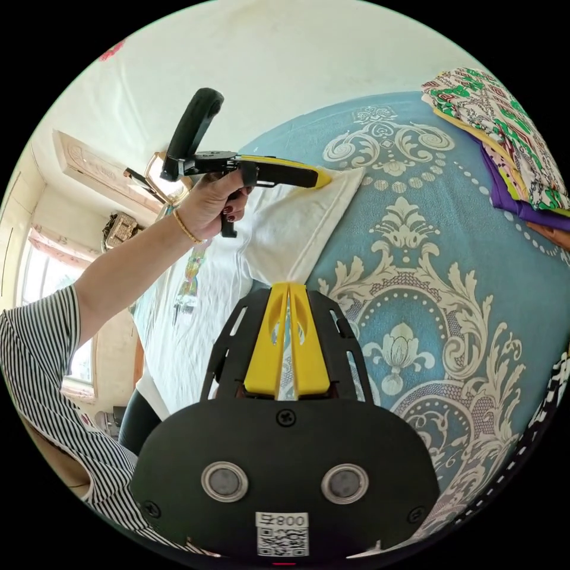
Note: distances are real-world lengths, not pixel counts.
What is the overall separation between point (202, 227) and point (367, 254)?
232 millimetres

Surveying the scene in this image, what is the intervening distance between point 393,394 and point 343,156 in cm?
37.5

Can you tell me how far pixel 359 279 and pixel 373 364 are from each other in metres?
0.091

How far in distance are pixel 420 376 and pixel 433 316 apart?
5.7 centimetres

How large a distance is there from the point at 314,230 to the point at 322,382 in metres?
0.213

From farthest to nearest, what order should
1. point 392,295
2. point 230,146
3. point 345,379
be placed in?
point 230,146
point 392,295
point 345,379

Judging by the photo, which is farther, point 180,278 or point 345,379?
point 180,278

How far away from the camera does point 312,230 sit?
0.771ft

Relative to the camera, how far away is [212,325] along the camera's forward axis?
29.9 centimetres

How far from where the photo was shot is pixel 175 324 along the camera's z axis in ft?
1.368

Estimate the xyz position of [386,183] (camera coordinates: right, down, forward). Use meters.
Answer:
(0.141, -0.151, 0.184)

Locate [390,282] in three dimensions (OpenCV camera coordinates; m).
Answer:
(0.105, -0.007, 0.152)

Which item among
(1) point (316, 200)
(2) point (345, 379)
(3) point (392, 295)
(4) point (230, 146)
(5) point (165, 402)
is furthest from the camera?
(4) point (230, 146)

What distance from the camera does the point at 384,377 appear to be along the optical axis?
5.14 inches

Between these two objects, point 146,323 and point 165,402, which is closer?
point 165,402

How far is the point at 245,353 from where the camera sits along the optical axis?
7.0 cm

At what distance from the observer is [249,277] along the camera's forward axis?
278 mm

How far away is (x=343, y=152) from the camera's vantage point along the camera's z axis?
0.822 feet

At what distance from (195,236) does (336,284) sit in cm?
22.0

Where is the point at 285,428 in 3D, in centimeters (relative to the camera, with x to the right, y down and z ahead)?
(-0.1, 4.3, 4.1)

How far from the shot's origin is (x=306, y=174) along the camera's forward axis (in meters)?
0.213

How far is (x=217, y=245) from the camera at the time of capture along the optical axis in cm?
39.3
